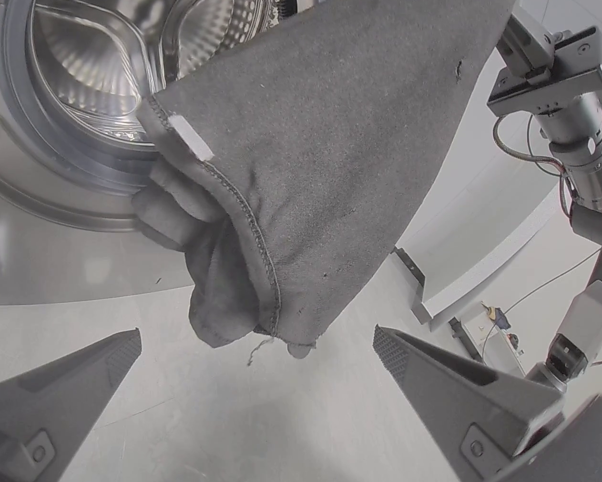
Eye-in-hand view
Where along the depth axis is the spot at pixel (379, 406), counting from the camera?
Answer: 0.763 m.
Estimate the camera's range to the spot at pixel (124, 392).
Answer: 0.322 m.
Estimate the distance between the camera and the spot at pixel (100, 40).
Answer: 0.242 m.
